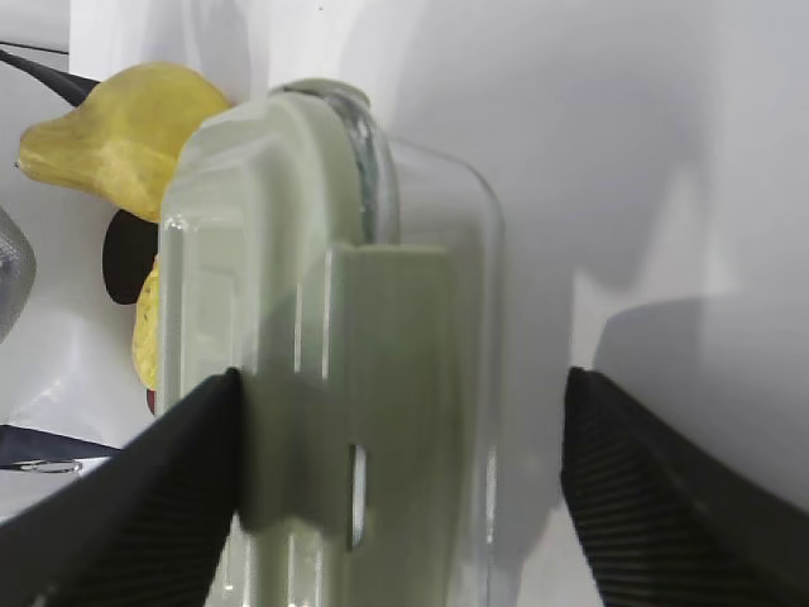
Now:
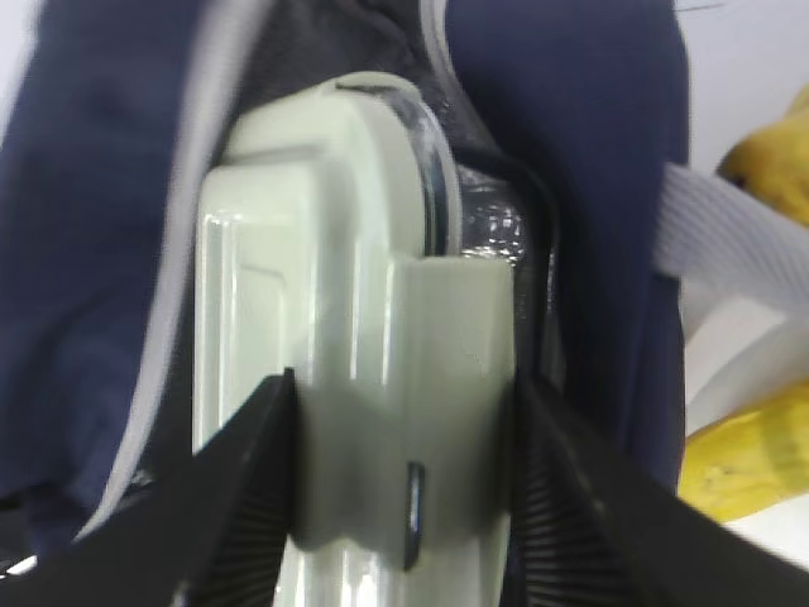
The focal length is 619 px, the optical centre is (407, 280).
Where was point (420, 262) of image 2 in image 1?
moved
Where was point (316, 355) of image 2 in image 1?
moved
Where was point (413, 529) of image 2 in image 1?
moved
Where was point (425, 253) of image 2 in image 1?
moved
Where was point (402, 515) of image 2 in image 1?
moved
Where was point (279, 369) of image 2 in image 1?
moved
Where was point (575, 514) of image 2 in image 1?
on the gripper
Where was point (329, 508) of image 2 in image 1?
moved
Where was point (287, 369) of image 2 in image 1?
moved
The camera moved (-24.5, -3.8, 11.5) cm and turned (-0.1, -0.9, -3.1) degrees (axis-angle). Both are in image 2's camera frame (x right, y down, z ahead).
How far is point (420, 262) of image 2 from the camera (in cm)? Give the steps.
In image 1: it moved, so can't triangulate
Depth ≈ 9.2 cm
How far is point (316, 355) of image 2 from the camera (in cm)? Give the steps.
In image 1: it moved, so can't triangulate
Depth ≈ 10.2 cm
